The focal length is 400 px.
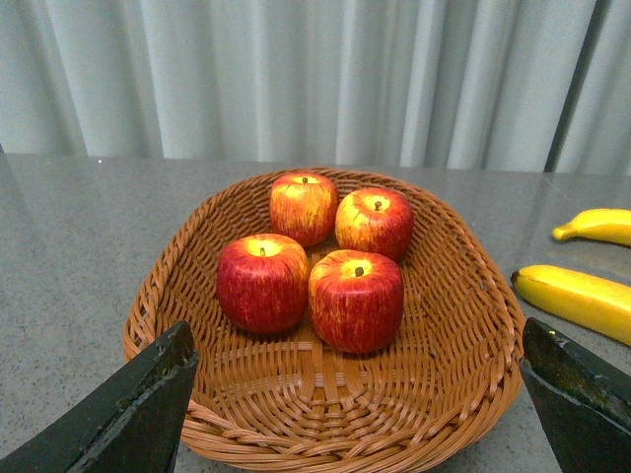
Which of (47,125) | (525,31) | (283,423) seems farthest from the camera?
(47,125)

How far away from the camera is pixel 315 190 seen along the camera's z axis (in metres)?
0.359

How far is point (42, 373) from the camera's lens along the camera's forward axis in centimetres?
27.3

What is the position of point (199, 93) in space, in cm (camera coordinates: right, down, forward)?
(-18.8, -24.2, 63.5)

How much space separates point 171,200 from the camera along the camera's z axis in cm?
52.3

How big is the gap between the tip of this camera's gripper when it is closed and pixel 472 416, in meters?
0.106

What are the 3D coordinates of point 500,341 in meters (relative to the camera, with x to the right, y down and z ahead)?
(0.104, 0.056, 0.219)

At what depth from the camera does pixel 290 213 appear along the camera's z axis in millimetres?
358

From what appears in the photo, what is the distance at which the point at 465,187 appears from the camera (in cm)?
59.0

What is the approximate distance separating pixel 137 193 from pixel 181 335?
509mm

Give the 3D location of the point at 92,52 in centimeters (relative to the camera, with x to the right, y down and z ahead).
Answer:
(-34.5, -29.3, 60.3)

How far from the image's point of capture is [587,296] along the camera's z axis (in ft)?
1.026

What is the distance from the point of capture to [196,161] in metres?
0.664

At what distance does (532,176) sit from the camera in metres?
0.631

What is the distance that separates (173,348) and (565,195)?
0.632 metres

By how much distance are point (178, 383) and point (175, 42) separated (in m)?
0.625

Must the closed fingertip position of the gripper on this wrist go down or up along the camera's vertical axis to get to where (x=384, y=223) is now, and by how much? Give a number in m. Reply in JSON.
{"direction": "up", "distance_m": 0.037}

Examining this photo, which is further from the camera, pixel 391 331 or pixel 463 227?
pixel 463 227

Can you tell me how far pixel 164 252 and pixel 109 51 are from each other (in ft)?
1.631

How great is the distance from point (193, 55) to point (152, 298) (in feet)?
1.628

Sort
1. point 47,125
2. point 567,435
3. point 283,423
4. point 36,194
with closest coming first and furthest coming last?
point 567,435 → point 283,423 → point 36,194 → point 47,125

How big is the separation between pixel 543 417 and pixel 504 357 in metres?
0.123

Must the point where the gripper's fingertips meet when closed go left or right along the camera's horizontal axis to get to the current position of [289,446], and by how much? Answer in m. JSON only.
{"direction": "left", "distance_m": 0.020}

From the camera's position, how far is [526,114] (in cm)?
61.9

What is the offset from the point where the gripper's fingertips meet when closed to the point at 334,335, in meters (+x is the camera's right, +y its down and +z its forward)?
(0.004, 0.040, 0.159)

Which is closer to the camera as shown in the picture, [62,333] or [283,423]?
[283,423]

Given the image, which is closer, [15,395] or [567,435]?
[567,435]
